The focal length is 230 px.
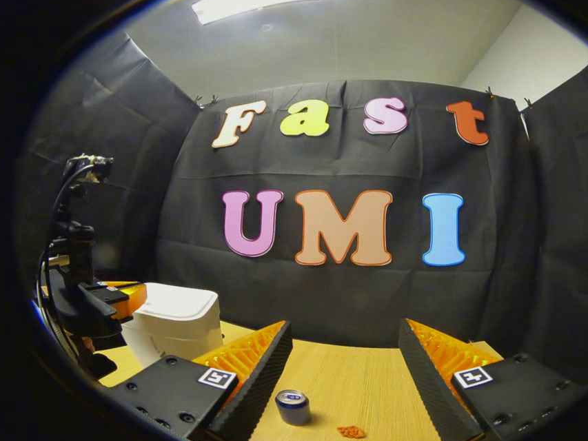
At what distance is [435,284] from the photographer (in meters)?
0.600

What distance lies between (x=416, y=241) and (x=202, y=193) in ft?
3.114

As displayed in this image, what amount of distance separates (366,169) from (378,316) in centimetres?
59.2

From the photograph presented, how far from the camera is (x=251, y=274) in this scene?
33.22 inches

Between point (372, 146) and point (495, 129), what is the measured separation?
62.1cm

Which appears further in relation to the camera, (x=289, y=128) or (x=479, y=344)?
(x=289, y=128)

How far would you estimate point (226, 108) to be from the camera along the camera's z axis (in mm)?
1209

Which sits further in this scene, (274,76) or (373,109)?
(274,76)

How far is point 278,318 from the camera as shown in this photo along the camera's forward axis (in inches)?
30.38

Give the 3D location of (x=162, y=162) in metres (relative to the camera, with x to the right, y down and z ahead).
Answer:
(-0.784, -0.392, 1.115)

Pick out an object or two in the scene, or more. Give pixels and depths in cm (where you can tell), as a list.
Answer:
- crumpled paper [350,431]
- pop can [292,407]: 24.8 cm
- counter [353,384]: 39.2 cm
- garbage bin [171,329]: 29.5 cm

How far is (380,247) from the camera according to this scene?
691 mm

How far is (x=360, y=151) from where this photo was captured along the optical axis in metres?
0.807

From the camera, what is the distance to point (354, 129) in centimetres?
85.4

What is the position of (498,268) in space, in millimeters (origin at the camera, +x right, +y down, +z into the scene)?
(685, 172, 520)

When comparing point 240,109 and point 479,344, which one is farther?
point 240,109

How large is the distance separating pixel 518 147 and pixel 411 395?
1144 mm

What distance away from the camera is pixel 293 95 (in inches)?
41.26
